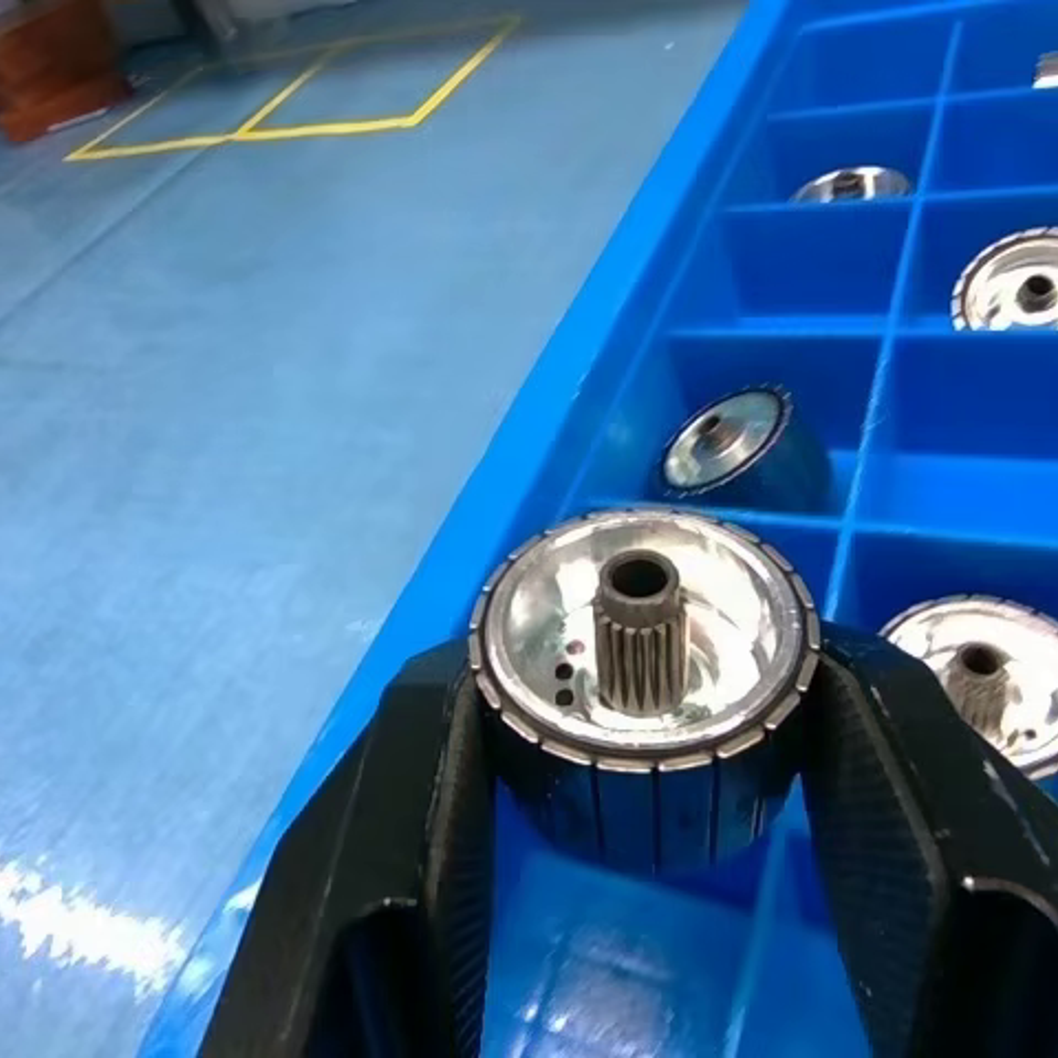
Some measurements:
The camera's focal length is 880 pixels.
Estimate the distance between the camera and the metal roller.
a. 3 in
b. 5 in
a
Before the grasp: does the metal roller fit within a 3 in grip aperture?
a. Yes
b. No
a
